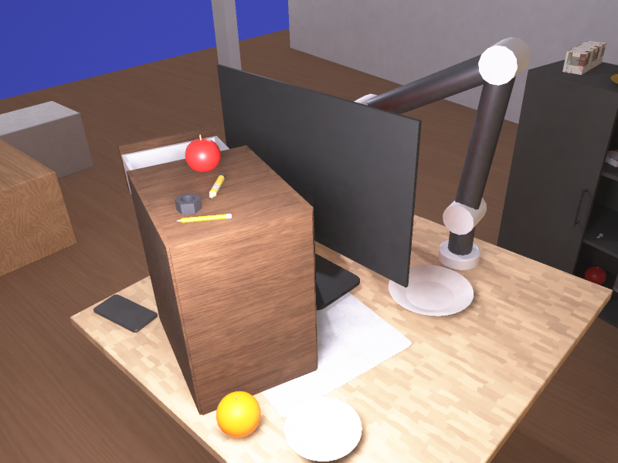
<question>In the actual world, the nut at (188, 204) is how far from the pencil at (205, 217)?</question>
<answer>approximately 0.04 metres</answer>
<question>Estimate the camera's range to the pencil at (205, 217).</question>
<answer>approximately 0.91 metres</answer>
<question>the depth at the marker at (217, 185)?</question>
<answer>approximately 1.00 metres</answer>
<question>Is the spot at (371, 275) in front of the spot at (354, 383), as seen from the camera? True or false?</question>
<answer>false</answer>
